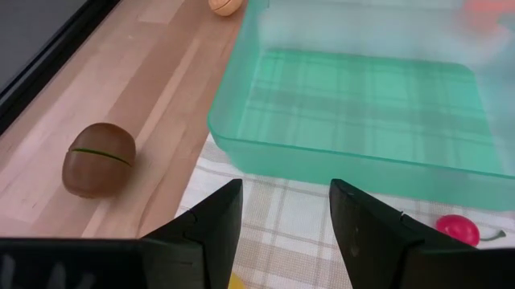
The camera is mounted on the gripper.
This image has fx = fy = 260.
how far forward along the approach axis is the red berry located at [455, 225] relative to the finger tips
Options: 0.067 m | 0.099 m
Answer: 0.067 m
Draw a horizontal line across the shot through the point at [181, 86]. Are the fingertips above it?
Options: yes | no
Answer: no
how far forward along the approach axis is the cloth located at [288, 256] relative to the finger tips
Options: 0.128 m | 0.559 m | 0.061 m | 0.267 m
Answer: 0.061 m
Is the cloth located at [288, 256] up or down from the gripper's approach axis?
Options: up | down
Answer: down
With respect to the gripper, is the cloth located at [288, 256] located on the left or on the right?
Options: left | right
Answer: right
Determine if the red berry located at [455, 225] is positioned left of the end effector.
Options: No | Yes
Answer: No
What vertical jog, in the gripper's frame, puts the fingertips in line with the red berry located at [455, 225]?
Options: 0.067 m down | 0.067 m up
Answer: 0.067 m down
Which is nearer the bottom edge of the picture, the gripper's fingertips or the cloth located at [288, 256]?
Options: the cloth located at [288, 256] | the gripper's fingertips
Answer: the cloth located at [288, 256]
